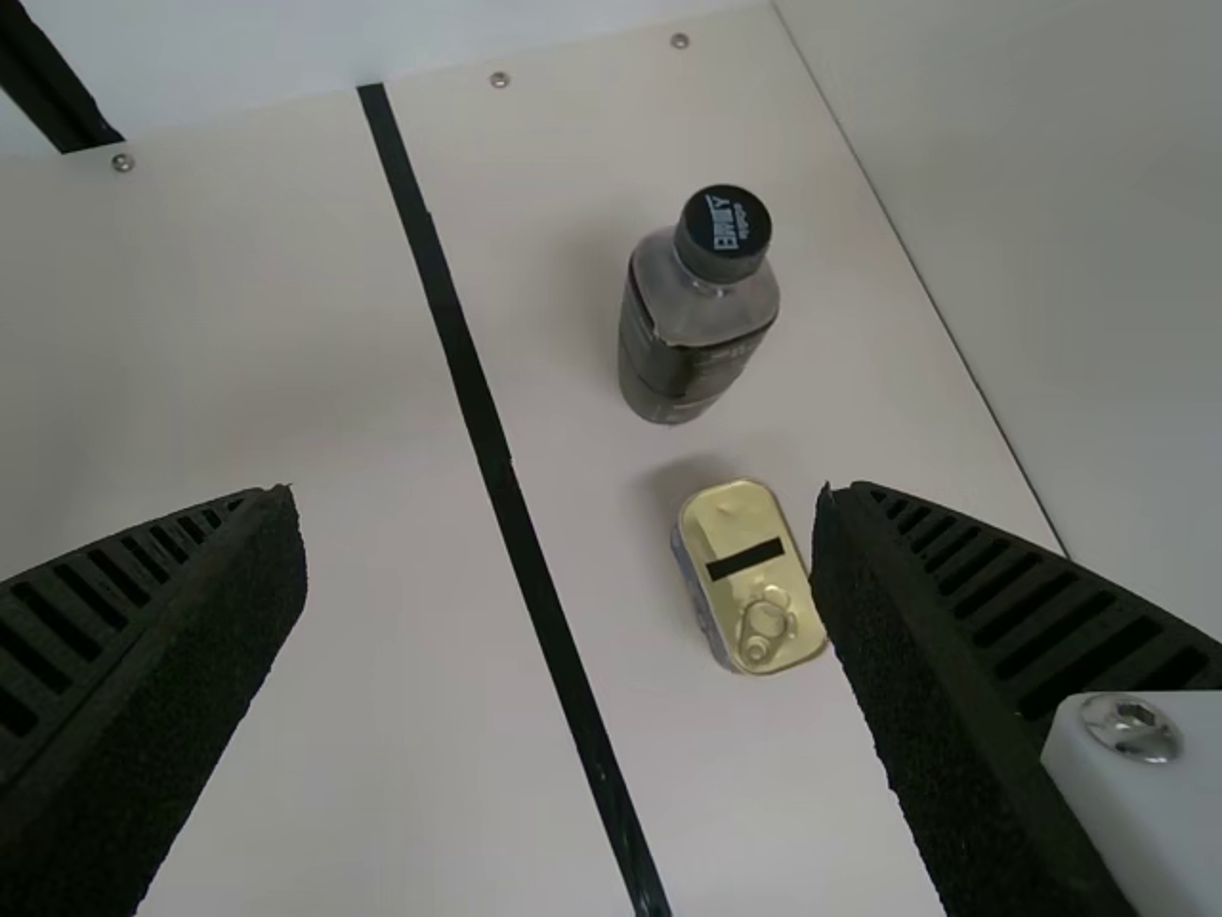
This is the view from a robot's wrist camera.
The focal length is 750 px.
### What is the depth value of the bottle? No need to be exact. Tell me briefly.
Approximately 0.35 m.

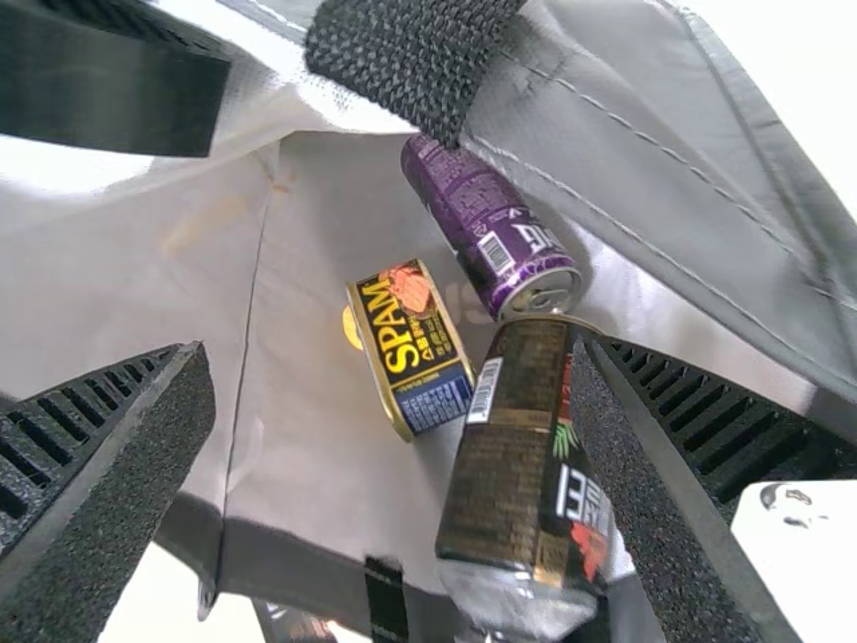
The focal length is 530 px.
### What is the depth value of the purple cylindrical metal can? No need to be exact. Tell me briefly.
Approximately 0.30 m.

